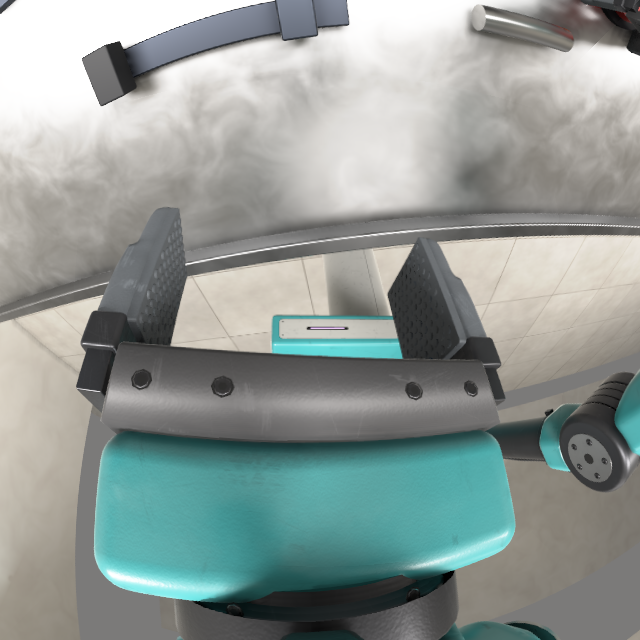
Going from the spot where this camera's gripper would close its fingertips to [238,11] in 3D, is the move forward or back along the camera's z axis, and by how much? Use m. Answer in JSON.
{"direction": "forward", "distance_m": 0.020}

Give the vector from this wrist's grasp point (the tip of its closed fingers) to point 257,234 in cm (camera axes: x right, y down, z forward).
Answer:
(-6.4, -7.3, 22.5)

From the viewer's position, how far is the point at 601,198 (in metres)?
0.30

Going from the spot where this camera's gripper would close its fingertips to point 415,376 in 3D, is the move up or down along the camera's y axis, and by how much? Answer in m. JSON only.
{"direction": "down", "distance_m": 0.041}

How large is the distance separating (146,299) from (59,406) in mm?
3138

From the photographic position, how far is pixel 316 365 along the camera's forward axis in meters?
0.07

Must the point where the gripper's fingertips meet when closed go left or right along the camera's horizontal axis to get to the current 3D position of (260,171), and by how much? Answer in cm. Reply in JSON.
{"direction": "left", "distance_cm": 5.0}

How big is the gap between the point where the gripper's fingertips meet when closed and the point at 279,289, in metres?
1.61

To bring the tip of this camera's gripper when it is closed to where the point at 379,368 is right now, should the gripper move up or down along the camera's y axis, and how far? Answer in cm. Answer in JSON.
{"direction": "down", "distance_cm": 3.9}

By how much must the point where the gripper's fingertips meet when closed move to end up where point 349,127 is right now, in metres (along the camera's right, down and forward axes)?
(0.037, -0.152, 0.126)

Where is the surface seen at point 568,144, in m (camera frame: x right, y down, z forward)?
(0.294, -0.208, 0.248)

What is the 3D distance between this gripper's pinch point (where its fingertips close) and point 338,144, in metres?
0.20

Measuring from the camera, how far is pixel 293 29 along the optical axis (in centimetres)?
15.1

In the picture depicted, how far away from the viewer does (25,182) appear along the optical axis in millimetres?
230

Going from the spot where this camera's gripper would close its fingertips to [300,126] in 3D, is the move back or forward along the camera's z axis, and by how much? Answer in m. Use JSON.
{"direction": "forward", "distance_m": 0.123}

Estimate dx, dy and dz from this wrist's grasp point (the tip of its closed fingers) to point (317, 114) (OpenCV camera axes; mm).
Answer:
(7, -158, 114)

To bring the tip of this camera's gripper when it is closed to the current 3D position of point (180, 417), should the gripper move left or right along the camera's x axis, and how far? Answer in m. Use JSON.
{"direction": "left", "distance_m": 0.018}

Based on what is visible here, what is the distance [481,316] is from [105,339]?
2.37 meters

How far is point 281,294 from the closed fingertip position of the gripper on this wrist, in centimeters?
164.3

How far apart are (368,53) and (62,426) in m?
3.23
